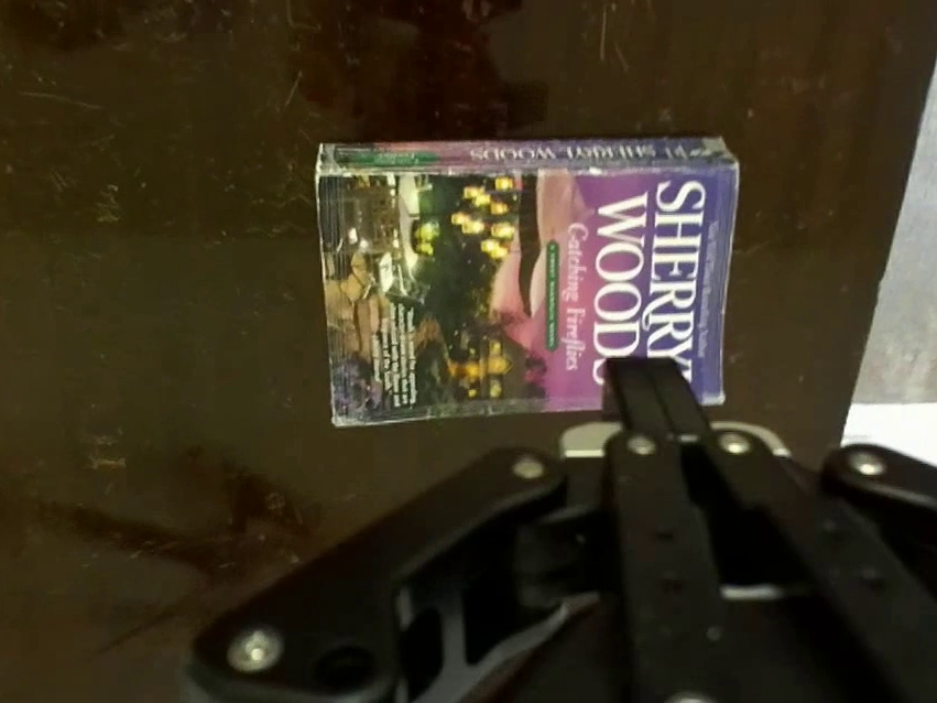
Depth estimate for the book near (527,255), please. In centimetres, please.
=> 33.8 centimetres
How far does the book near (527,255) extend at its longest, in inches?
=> 6.8 inches
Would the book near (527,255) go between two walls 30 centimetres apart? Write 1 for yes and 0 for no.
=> 1
